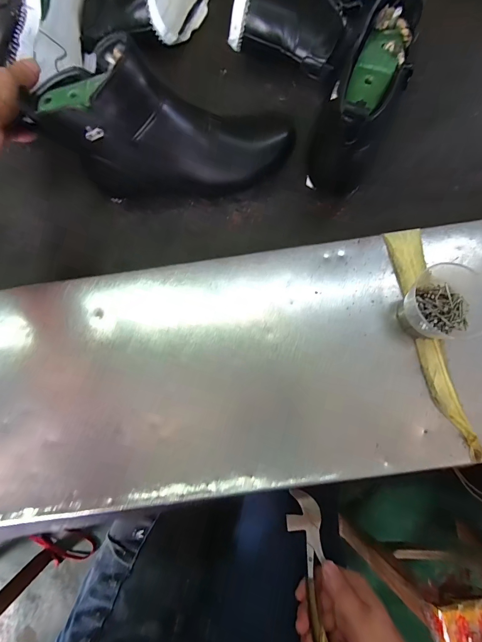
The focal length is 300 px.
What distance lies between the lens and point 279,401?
28.5 centimetres

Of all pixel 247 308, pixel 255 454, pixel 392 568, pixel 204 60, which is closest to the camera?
pixel 255 454

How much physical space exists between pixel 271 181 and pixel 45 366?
1.045 ft

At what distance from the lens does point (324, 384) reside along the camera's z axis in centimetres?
28.3

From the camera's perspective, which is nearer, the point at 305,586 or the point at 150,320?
the point at 150,320

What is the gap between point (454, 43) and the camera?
41.0cm

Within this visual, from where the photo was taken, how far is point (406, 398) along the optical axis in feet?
0.902

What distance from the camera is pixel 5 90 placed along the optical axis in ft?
1.019

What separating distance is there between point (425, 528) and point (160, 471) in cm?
82.5

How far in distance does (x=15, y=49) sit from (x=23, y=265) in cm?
24.1

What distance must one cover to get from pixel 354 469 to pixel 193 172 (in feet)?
1.143

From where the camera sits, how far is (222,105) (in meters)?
0.446

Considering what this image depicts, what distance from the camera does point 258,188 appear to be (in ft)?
1.185

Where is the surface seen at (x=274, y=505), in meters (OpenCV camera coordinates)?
(0.044, 0.243, 0.402)

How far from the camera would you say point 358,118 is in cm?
26.3

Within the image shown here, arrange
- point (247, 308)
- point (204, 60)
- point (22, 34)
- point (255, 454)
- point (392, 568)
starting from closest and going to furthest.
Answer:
point (255, 454) → point (247, 308) → point (22, 34) → point (204, 60) → point (392, 568)

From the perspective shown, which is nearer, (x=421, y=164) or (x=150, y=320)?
(x=150, y=320)

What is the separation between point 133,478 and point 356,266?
0.971ft

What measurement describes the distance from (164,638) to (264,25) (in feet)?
2.489

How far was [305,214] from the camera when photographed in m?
0.374

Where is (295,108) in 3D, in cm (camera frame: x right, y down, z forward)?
(7.2, -28.0, 40.0)

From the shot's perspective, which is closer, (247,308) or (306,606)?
(247,308)

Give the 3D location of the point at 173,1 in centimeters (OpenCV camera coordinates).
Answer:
(-9.1, -42.7, 40.6)
